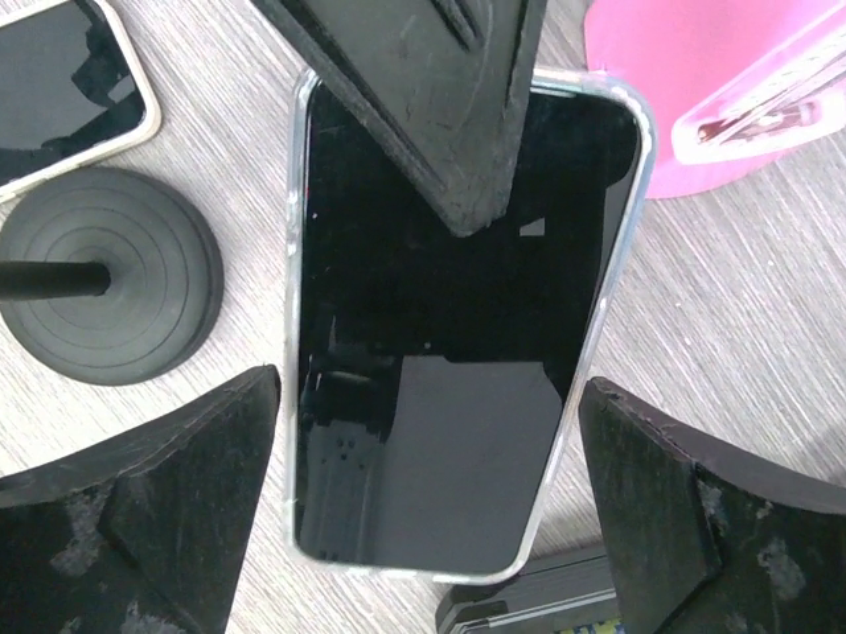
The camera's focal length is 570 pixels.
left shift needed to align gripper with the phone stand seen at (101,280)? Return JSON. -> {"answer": true}
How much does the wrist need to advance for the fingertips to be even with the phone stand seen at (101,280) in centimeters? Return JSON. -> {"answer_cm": 10.7}
